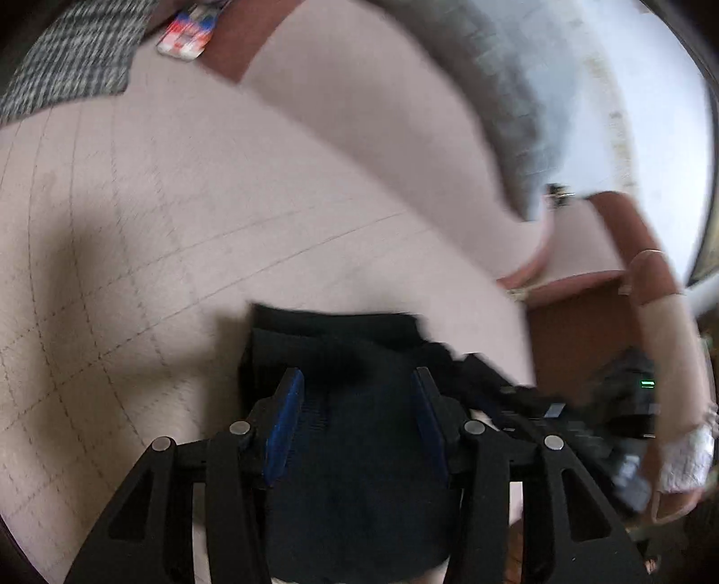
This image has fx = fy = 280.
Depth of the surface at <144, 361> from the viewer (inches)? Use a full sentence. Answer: From the viewpoint of this photo, the surface at <144, 361> is 4.4 in away.
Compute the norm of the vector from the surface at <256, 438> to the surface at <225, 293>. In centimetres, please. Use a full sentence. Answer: The actual distance between the surface at <256, 438> and the surface at <225, 293> is close to 11.3 cm.
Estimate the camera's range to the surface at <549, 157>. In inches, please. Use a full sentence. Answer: The distance from the camera to the surface at <549, 157> is 11.8 in.
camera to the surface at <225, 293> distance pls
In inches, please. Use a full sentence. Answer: The surface at <225, 293> appears at a camera distance of 6.3 in.
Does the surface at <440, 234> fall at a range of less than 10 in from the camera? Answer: no
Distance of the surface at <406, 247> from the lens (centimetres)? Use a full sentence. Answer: The estimated depth of the surface at <406, 247> from the camera is 33.6 cm.
